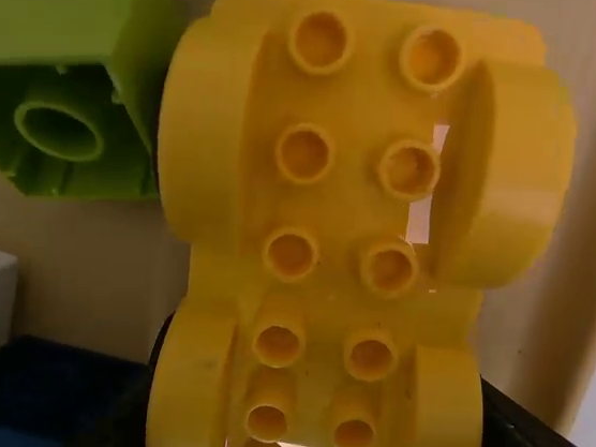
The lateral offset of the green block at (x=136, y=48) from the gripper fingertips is 26 mm to the left.
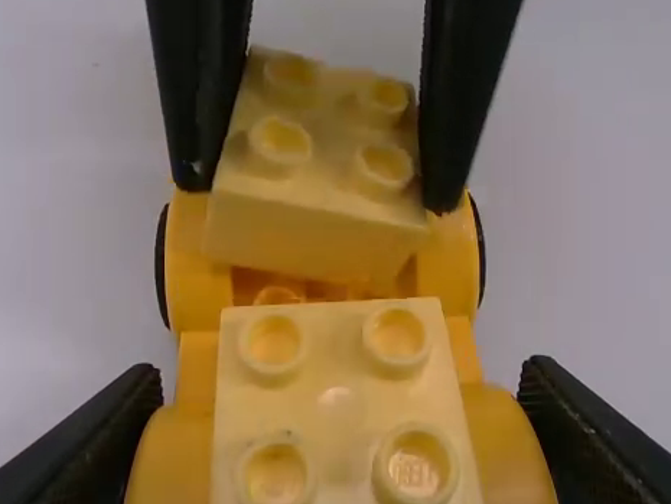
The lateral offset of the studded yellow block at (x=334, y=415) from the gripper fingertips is 1 mm to the left.
